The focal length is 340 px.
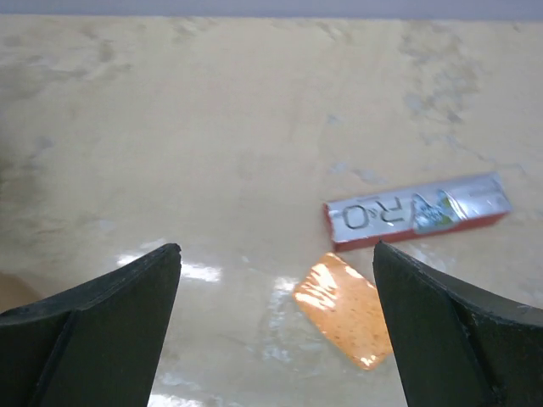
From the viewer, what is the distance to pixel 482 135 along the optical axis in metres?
0.412

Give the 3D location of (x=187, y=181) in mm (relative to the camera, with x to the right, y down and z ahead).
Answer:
(-118, -36, 435)

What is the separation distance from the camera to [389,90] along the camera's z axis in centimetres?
44.7

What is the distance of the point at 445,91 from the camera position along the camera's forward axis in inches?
17.22

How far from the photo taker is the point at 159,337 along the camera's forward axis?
0.123 meters

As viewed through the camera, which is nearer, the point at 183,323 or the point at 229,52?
the point at 183,323

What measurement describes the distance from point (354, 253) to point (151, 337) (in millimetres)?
297

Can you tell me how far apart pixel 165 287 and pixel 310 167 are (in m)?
0.317

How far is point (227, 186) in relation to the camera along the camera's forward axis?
42.6 centimetres

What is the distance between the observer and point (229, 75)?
482mm

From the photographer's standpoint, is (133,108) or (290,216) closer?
(290,216)

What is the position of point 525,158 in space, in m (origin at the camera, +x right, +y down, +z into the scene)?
(0.298, -0.060, 0.397)

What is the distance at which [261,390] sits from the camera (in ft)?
1.141

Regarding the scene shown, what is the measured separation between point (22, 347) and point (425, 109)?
18.44 inches

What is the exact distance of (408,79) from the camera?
1.473 feet

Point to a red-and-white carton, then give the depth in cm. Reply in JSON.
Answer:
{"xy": [416, 212], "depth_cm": 34.8}

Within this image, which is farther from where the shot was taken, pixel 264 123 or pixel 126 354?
pixel 264 123

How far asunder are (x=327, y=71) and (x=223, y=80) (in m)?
0.149
